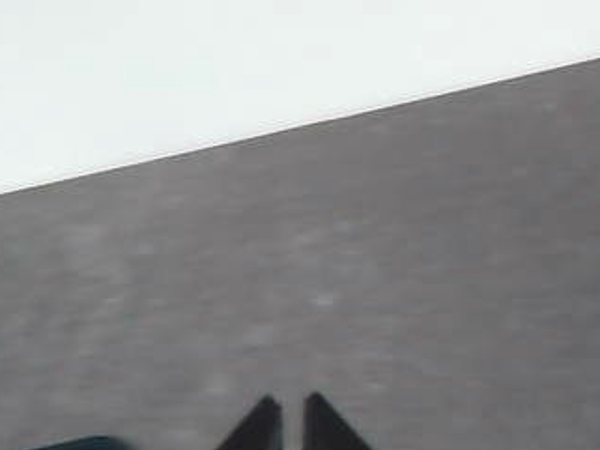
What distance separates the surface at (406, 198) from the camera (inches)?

23.8 inches

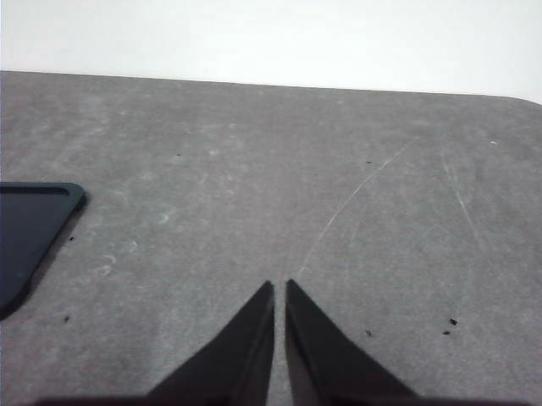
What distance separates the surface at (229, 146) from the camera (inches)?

18.7 inches

